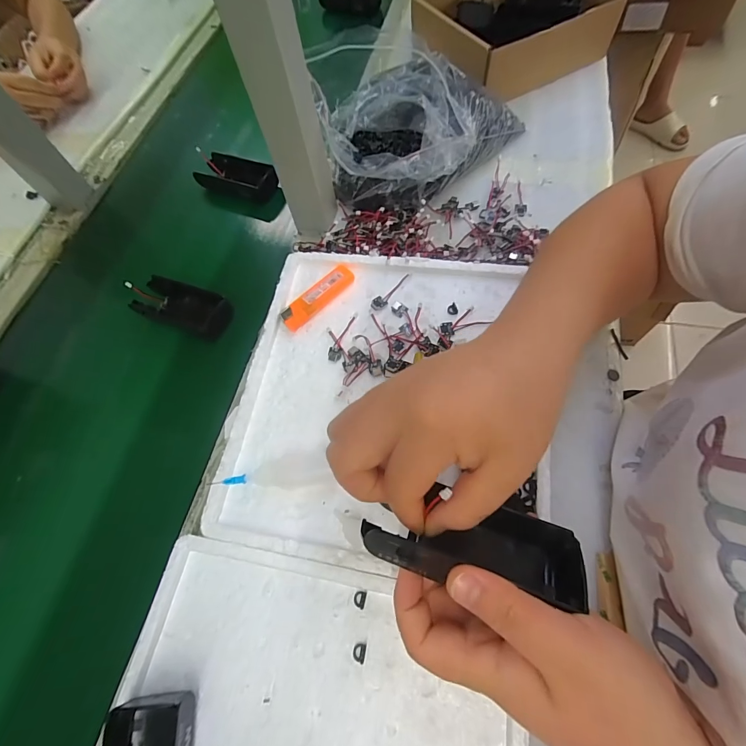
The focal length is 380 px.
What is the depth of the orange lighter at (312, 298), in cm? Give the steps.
Edges: (285, 324), (350, 269)
Real size ~ 8.1 cm
Apparent size = sqrt((350 - 285)**2 + (324 - 269)**2) = 85 px
Distance = focal length * real size / apparent size = 380 * 8.1 / 85 = 36.2 cm
